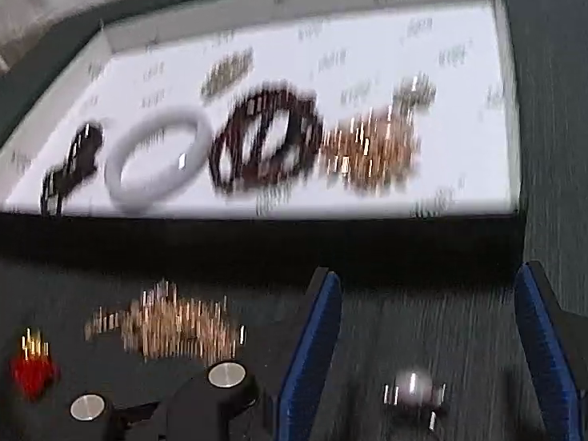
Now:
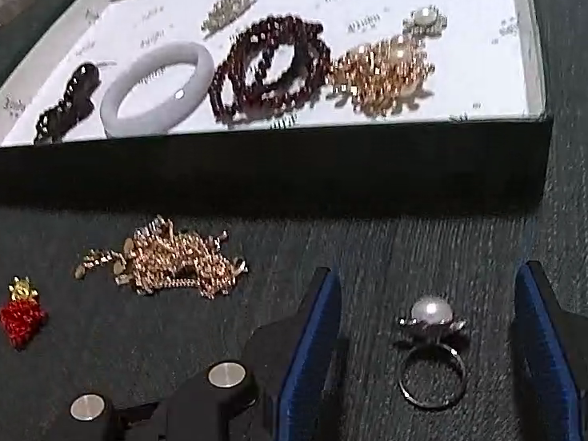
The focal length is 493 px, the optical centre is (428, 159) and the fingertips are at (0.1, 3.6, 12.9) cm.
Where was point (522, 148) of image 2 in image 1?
[500, 228]
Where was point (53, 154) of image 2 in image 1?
[59, 214]
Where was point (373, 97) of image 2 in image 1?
[362, 172]
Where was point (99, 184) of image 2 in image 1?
[105, 245]
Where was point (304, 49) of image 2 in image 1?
[297, 122]
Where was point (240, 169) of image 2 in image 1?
[238, 239]
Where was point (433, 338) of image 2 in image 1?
[415, 404]
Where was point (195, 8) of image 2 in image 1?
[194, 68]
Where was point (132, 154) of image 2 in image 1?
[135, 219]
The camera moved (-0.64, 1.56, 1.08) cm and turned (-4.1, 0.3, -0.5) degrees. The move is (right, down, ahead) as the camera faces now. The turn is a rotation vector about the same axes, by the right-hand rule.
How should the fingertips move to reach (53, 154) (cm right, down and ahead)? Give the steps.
Match in image 1: (59, 214)
Lens distortion: too large to triangulate
Depth by eye ≈ 16.6 cm
Right of the camera ≈ -16.1 cm
Down from the camera ≈ -0.2 cm
From the fingertips = (right, down, depth) − fingertips = (-16.1, -0.2, 16.6) − (0.1, 3.6, 12.9) = (-16.2, -3.8, 3.7) cm
Would the fingertips close on that exact spot? no
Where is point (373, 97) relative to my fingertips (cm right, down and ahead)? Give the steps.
Match in image 1: (362, 172)
Lens distortion: small
Corrected for the turn = (362, 172) rotated by (4.1, -0.3, 0.5) degrees = (359, 136)
Parallax in y = 136 − 97 = 39 px
Pixels from centre = 136 − 159 = -23 px
Depth = (focal length × move down − pixels from centre × move ahead) ÷ parallax = (493 × 1.56 − (-23) × 1.08) ÷ 39 = (769.08 − (-24.84)) ÷ 39 = 793.92 ÷ 39 = 20.4 cm
Right of the camera = (x − centre x) × depth ÷ focal length = (373 − 428) × 20.4 ÷ 493 = -2.3 cm
Down from the camera = (y − centre y) × depth ÷ focal length = (97 − 159) × 20.4 ÷ 493 = -2.6 cm
From the fingertips = (right, down, depth) − fingertips = (-2.3, -2.6, 20.4) − (0.1, 3.6, 12.9) = (-2.4, -6.2, 7.5) cm
Would the fingertips close on that exact spot? no
